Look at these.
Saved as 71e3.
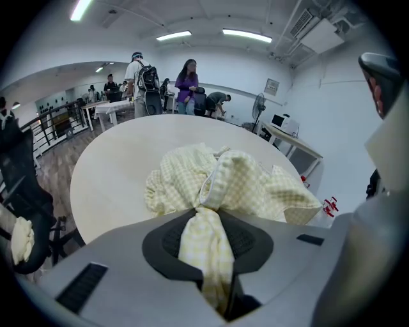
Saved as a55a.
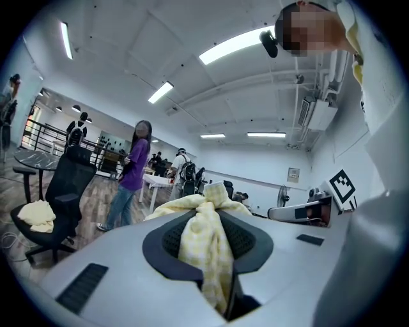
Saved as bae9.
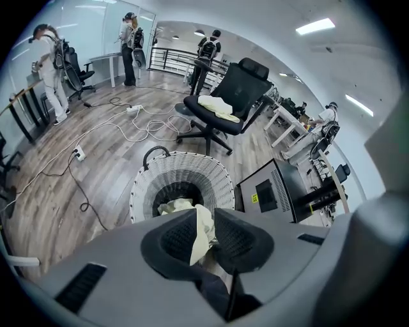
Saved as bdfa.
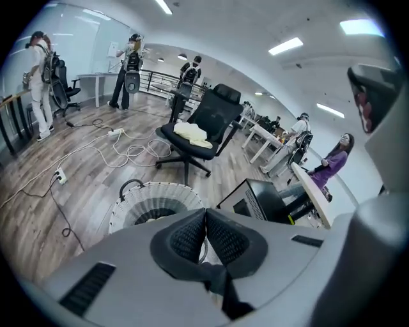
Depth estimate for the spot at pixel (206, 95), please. 1.18 m
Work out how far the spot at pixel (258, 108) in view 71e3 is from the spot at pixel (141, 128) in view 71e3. 3.26 m
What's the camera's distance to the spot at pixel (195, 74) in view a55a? 2.47 m
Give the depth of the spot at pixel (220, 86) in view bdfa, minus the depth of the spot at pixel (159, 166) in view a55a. -3.45 m
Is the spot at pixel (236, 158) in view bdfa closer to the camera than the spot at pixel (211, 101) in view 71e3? yes
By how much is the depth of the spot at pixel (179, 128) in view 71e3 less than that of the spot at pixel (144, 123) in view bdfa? 1.20 m
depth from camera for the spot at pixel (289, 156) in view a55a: 3.79 m
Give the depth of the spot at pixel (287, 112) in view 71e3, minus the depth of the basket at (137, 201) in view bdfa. 2.32 m
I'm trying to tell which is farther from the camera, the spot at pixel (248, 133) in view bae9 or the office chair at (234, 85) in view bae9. the spot at pixel (248, 133) in view bae9
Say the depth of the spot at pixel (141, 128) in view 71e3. 0.44 m
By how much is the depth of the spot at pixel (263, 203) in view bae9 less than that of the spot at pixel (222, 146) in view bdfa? 0.37 m
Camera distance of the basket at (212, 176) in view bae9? 0.57 m
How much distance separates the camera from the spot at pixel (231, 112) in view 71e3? 4.40 m
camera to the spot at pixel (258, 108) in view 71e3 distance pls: 2.53 m
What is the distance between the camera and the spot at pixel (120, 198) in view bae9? 0.59 m
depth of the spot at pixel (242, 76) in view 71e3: 3.26 m
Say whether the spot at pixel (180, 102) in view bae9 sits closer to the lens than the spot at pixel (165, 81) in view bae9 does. yes
